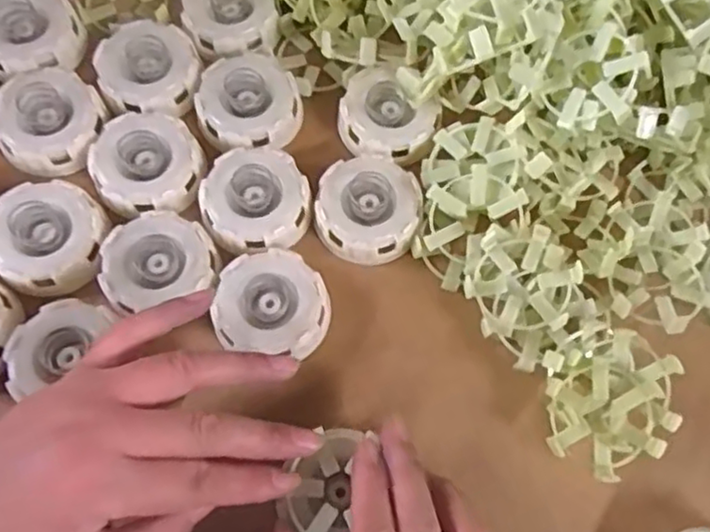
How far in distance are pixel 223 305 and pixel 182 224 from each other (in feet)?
0.17

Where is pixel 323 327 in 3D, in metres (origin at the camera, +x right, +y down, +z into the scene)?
(-0.017, 0.033, 0.367)

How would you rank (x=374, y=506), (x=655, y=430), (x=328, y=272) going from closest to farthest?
(x=374, y=506), (x=655, y=430), (x=328, y=272)

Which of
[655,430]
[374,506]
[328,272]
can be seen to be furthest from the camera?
[328,272]

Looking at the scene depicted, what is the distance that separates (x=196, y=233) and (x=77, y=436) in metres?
0.13

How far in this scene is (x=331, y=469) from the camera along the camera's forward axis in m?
0.32

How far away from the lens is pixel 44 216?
0.38 m

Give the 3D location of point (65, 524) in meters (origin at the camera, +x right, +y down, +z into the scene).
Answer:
(-0.111, 0.099, 0.267)

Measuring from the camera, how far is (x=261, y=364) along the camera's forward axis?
319 mm

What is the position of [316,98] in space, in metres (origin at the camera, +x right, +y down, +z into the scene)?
(-0.024, -0.105, 0.428)

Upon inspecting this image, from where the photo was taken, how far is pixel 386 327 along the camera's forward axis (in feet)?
1.24

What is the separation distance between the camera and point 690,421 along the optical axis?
0.36 meters

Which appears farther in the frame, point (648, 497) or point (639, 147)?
point (639, 147)

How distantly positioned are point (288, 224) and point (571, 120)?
161mm

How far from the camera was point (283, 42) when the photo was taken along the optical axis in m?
0.45

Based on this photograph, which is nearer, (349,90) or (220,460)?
(220,460)

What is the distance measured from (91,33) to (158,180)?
0.13 metres

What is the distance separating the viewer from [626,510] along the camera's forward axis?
1.120 ft

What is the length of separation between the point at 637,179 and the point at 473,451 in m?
0.19

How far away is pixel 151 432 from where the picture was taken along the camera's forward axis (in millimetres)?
287

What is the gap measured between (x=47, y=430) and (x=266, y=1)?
0.948 ft

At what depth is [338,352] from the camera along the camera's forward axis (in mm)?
372
